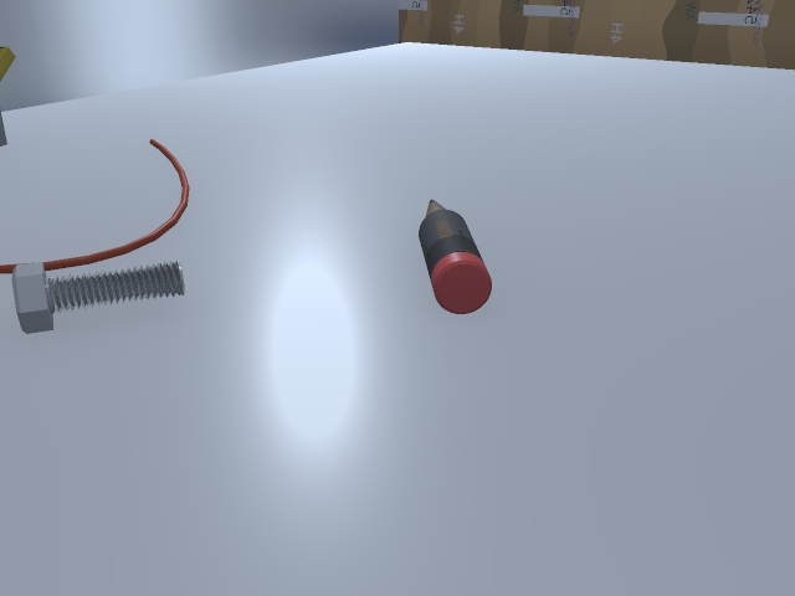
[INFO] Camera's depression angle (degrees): 24
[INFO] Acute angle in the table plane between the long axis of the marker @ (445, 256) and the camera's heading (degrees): 4
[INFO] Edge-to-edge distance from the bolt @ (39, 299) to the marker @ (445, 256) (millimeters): 80
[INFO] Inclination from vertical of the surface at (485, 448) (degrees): 90
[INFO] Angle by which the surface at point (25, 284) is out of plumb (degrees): 30
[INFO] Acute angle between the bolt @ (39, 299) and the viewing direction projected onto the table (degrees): 68
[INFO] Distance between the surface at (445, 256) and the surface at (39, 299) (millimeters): 124
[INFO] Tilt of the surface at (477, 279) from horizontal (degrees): 90
